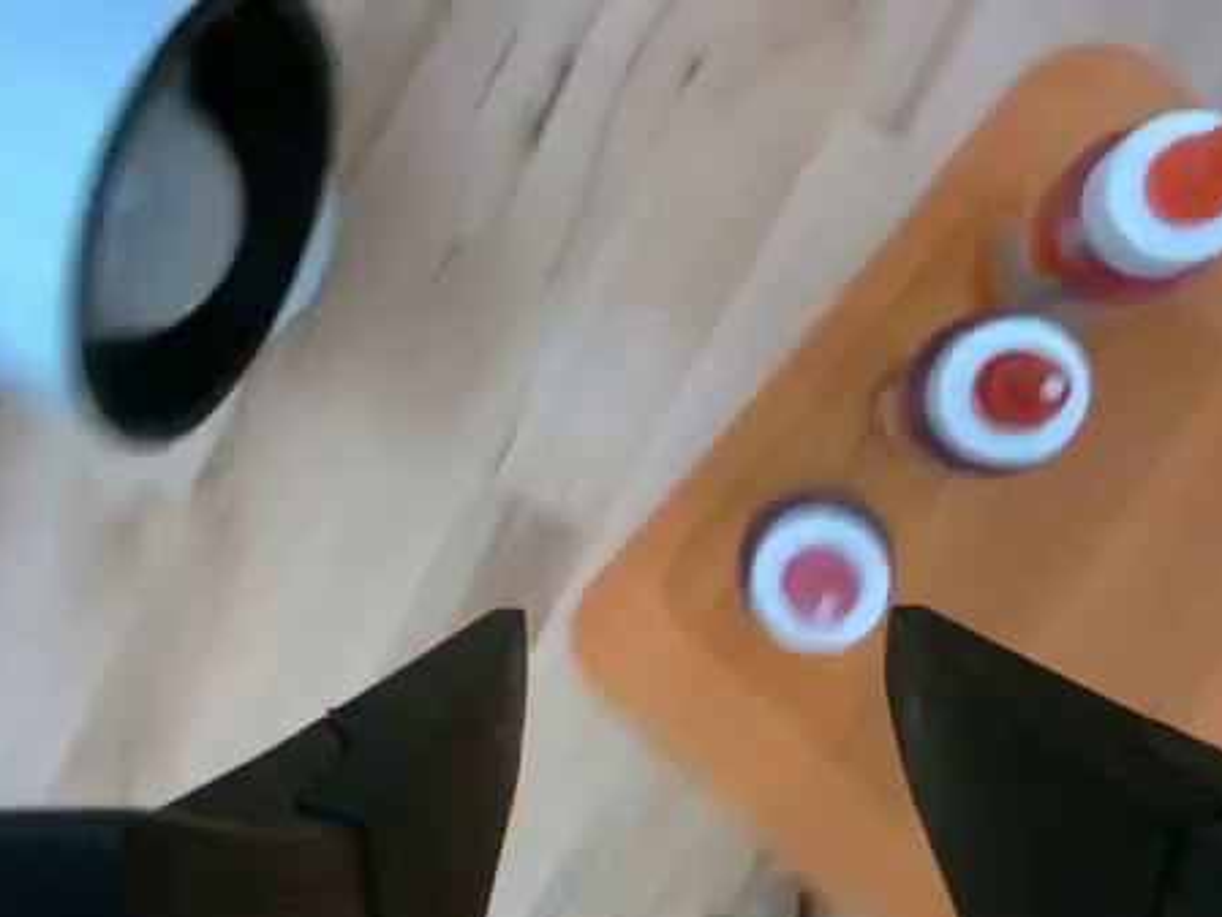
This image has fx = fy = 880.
Q: Grasp planning: width of the white cap at [823, 559]?
A: About 0.027 meters, judging by the image.
Q: the depth at the white cap at [823, 559]?
A: It's roughly 0.166 meters from the lens.
